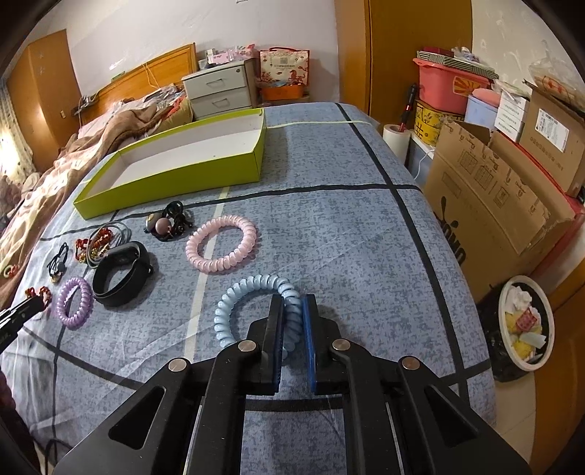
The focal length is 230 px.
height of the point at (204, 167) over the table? 2.5 centimeters.
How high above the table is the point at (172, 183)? 1.6 centimeters.
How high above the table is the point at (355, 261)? 0.0 centimeters.
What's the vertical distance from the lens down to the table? 12.1 centimeters.
